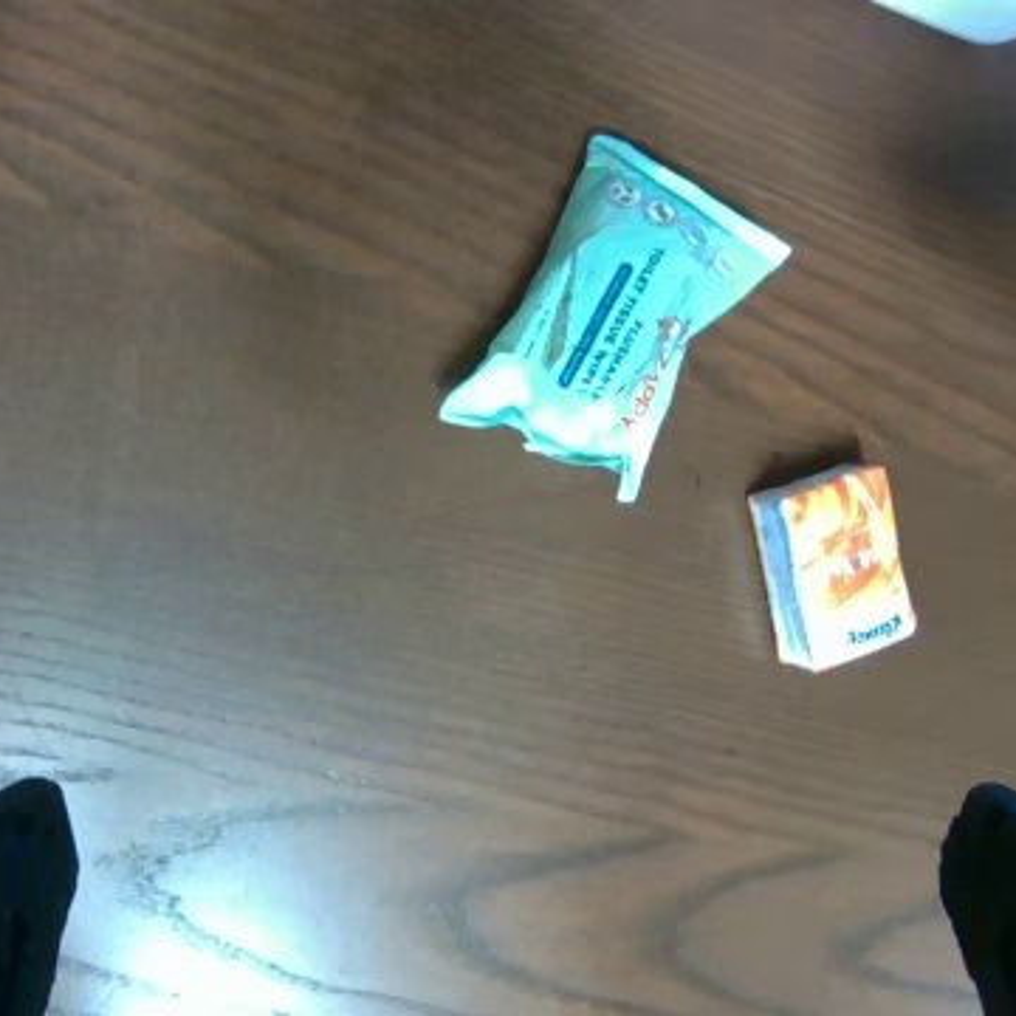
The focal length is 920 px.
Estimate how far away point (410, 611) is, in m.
0.343
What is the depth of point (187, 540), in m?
0.318
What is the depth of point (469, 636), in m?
0.350
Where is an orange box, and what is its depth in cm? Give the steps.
Location: (825, 523)
Edges: (815, 478), (851, 658)
Span in pixels = √((851 - 815)² + (658 - 478)²) = 184 px
Actual span ≈ 7.4 cm
Distance = focal length × actual span / span in pixels = 920 × 7.4 / 184 = 37.0 cm
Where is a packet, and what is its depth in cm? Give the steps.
Location: (656, 263)
Edges: (545, 454), (696, 186)
Span in pixels = √((696 - 545)² + (454 - 186)²) = 308 px
Actual span ≈ 11.8 cm
Distance = focal length × actual span / span in pixels = 920 × 11.8 / 308 = 35.2 cm
